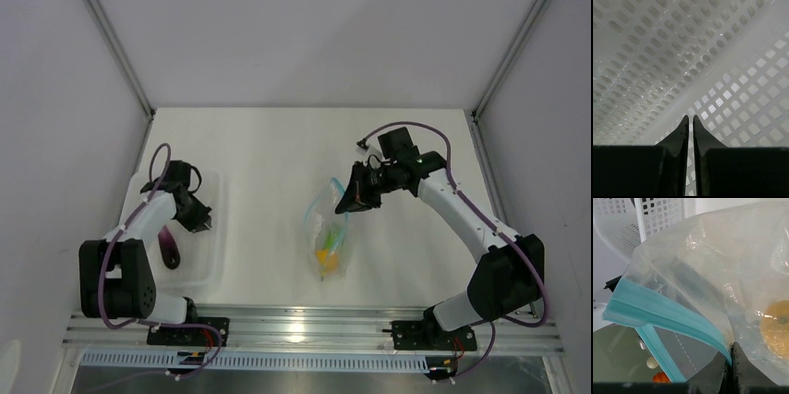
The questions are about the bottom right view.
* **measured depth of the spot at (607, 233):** 67 cm
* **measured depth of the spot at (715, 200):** 41 cm
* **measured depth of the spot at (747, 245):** 32 cm
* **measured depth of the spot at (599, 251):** 80 cm
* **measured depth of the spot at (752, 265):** 32 cm
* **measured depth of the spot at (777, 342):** 29 cm
